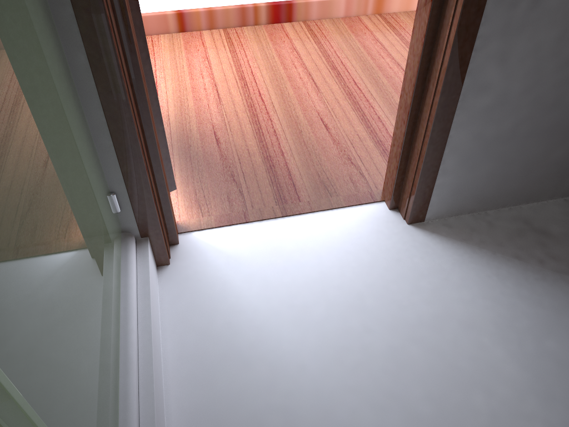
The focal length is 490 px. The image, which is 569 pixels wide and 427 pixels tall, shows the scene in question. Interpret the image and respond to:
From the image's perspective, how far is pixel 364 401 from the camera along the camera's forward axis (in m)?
1.16

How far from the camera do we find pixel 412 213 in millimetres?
1541

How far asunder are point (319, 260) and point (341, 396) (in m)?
0.42

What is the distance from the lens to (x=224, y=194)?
65.7 inches

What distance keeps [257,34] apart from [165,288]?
164 centimetres

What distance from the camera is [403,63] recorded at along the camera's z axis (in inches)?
91.9

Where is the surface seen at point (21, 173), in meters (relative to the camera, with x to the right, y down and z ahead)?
(-0.33, -0.05, 0.63)

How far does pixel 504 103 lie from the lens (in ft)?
4.32

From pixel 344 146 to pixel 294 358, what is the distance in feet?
2.96

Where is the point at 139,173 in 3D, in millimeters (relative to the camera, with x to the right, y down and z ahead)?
(-354, -99, 1205)

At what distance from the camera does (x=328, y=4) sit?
2635mm

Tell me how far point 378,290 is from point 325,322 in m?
0.19

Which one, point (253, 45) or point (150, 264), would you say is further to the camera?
point (253, 45)

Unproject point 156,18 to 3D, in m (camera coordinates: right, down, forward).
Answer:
(-0.64, -0.99, 2.49)

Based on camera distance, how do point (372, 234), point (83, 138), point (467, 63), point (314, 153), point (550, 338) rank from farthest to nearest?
1. point (314, 153)
2. point (372, 234)
3. point (550, 338)
4. point (467, 63)
5. point (83, 138)

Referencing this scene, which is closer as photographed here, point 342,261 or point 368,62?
point 342,261

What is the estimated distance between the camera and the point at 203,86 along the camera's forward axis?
7.14 feet

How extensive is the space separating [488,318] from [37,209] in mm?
1135

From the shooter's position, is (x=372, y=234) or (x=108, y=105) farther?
(x=372, y=234)

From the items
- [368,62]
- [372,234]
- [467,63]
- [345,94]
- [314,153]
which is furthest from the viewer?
[368,62]

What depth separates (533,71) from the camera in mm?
1264

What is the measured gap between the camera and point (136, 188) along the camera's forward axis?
1234 millimetres

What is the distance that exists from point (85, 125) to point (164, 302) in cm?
54
